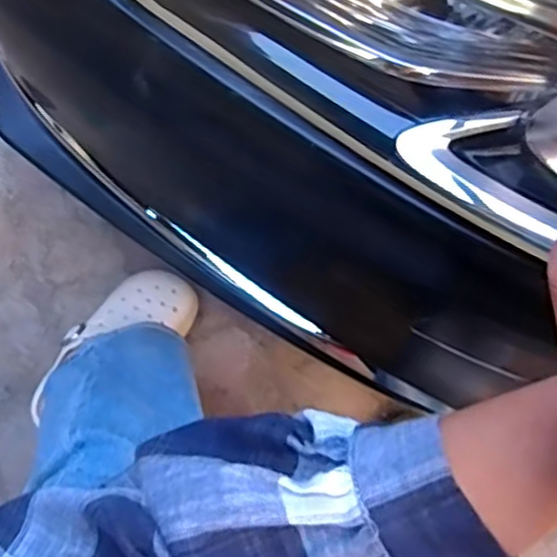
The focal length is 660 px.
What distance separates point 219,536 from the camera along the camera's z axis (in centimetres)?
30.0

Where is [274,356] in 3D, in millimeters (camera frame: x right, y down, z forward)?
(-13, 100, 894)

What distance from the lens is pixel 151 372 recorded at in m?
0.603

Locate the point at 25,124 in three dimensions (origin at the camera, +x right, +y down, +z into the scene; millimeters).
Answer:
(-268, -162, 646)

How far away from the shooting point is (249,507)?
292 millimetres

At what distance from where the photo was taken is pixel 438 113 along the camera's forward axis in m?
0.329

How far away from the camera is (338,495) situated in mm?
300

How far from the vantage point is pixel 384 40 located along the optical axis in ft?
1.071

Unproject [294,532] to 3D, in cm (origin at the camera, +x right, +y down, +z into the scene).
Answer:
(0.4, 10.7, 29.9)

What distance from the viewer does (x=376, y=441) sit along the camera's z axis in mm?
311

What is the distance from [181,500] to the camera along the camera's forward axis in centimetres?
30.3

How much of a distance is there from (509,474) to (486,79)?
17.1 centimetres

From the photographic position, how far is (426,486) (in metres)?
0.284

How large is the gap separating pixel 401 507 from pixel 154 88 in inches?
10.32
